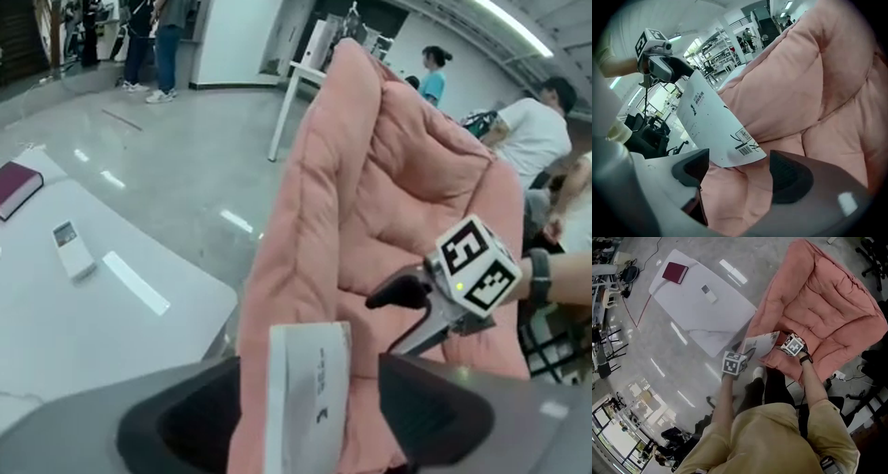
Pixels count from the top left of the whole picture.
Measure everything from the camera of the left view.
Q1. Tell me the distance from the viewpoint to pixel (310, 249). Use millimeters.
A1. 247 millimeters

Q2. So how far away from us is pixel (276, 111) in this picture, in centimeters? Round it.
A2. 263 centimeters

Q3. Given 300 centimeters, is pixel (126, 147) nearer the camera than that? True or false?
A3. true

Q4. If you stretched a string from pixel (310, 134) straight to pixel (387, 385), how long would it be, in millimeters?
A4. 301 millimeters

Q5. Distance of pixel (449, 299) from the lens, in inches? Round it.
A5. 8 inches

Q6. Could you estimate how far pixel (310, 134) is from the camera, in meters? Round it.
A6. 0.28 meters

